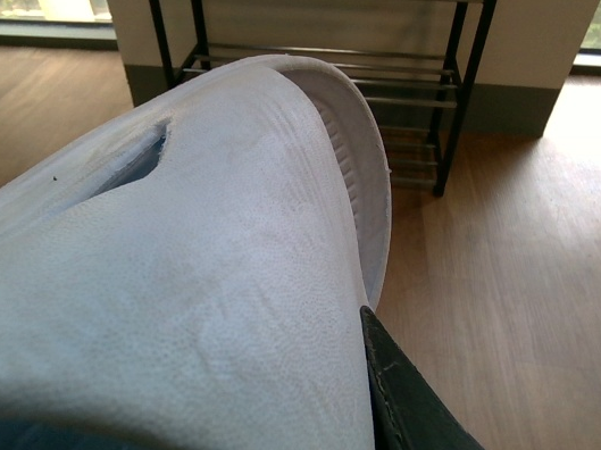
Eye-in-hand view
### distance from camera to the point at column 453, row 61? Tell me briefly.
The point at column 453, row 61 sits about 32.7 in away.

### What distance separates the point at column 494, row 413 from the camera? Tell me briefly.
Roughly 21.4 in from the viewpoint.

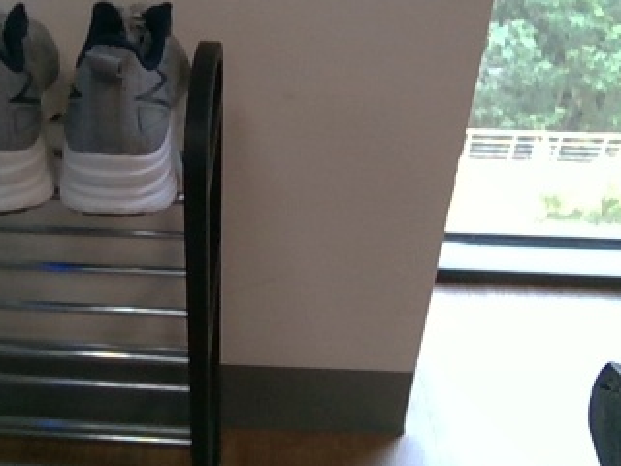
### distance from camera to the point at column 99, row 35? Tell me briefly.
The point at column 99, row 35 sits about 18.5 in away.

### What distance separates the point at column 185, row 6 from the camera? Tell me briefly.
Roughly 22.4 in from the viewpoint.

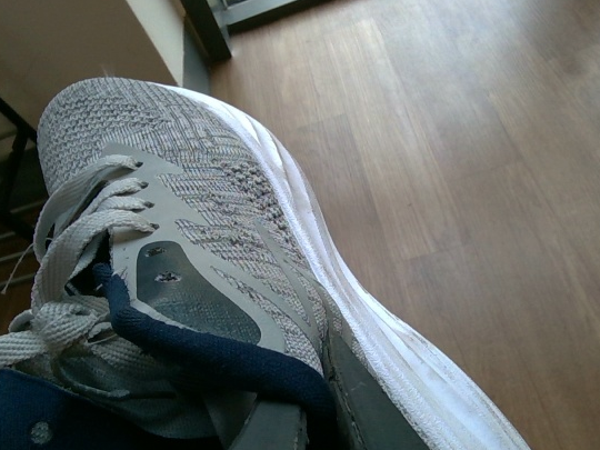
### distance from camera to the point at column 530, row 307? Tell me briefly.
The point at column 530, row 307 sits about 22.1 in away.

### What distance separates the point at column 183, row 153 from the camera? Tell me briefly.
Roughly 5.9 in from the viewpoint.

